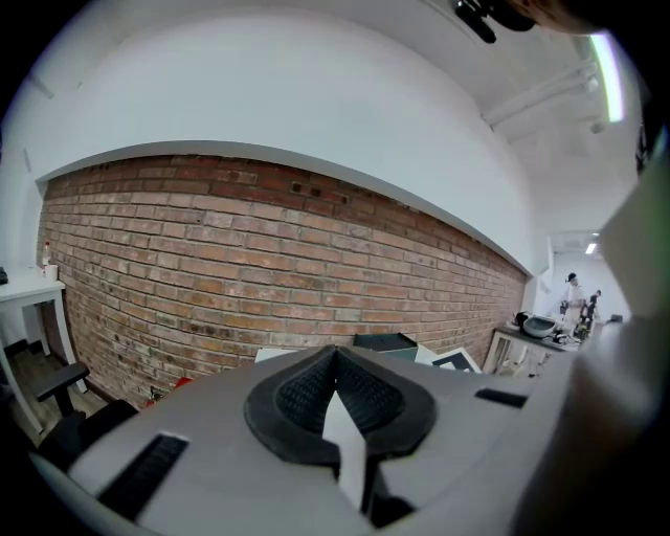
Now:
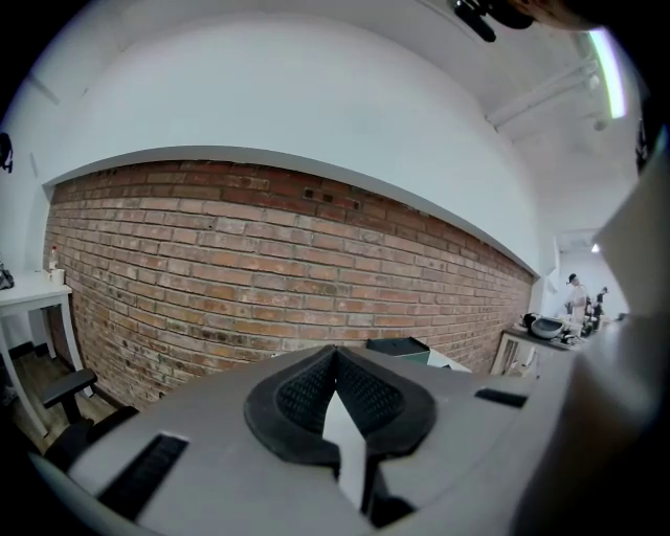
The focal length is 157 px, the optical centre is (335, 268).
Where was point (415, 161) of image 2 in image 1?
[404, 156]
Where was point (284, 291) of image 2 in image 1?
[270, 285]
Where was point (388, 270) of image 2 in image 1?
[377, 266]
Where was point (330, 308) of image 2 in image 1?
[317, 302]
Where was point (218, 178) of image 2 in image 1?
[207, 172]
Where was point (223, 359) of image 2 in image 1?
[212, 353]
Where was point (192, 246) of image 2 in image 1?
[180, 240]
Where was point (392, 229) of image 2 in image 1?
[380, 225]
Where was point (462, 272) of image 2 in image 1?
[452, 269]
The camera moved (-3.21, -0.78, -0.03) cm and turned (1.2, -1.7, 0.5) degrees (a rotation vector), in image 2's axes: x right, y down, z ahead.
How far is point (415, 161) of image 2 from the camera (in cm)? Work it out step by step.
In image 1: (404, 156)
Lens distortion: too large to triangulate
Estimated depth: about 53.2 cm
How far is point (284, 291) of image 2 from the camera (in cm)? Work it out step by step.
In image 1: (270, 285)
Lens distortion: small
With the camera's turn undone = (270, 285) rotated by (-1.2, 1.7, -0.5) degrees = (275, 289)
Disparity in x = 275 - 284 = -9 px, too small to triangulate
Estimated depth: about 55.8 cm
